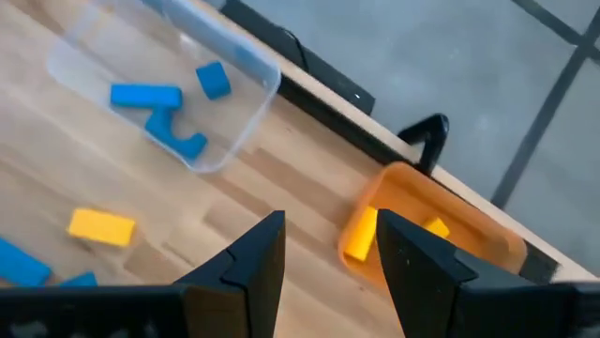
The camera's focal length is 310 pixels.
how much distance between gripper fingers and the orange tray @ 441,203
31 cm
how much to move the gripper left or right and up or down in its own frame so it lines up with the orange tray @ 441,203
16 cm to the right and 12 cm down
